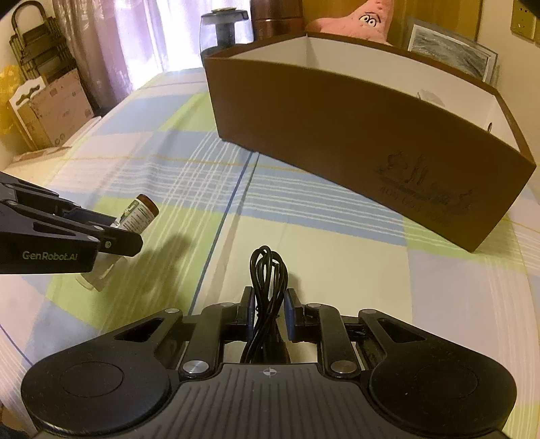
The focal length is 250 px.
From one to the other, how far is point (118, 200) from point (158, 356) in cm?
26.0

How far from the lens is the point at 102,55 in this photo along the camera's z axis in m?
1.172

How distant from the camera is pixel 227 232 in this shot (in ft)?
0.746

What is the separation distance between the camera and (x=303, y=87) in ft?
0.633

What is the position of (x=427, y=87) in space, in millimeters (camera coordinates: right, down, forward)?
(249, -230, 290)

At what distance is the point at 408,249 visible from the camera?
0.203 meters

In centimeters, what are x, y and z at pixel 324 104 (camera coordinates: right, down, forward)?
(4.8, -11.1, 19.4)

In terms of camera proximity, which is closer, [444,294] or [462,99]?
[444,294]

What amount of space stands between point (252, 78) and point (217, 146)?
117mm

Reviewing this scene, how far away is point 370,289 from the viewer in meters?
0.185

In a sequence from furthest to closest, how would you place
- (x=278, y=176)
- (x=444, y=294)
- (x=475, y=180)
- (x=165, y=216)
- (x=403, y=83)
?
(x=403, y=83), (x=278, y=176), (x=165, y=216), (x=444, y=294), (x=475, y=180)

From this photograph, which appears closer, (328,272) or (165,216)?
(328,272)

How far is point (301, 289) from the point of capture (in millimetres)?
190

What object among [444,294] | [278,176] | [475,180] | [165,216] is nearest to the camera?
[475,180]

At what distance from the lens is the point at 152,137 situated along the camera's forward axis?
1.121 ft

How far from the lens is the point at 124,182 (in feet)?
0.921

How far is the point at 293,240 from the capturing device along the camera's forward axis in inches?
8.59

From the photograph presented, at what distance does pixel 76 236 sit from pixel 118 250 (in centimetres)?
5.3

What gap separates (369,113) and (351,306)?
15.1 centimetres

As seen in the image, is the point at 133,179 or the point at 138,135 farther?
the point at 138,135

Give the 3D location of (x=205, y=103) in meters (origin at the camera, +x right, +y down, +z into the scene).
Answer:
(-0.115, -0.235, 0.402)

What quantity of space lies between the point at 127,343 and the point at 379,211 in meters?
0.233

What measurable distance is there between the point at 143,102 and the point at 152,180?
0.304 m
